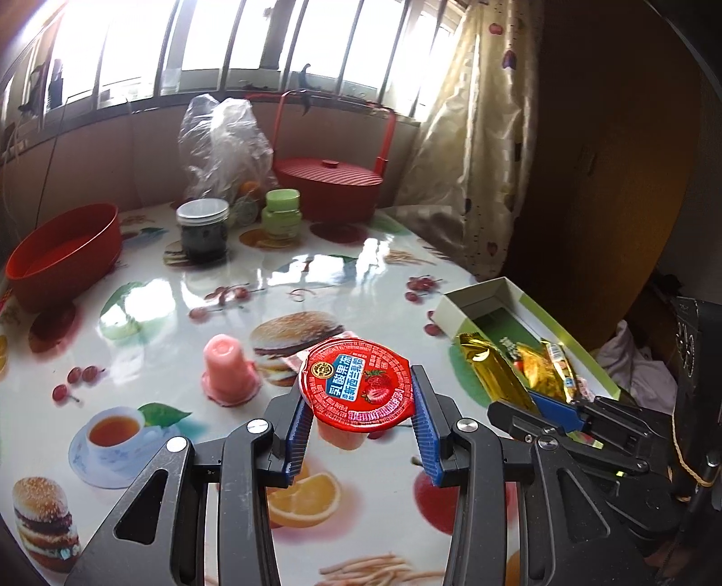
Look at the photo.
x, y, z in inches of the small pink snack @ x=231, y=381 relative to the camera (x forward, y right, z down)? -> (7.1, -3.6, 2.2)
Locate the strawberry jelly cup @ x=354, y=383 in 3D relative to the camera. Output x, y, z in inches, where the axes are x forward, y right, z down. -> (4.0, -0.1, 1.2)
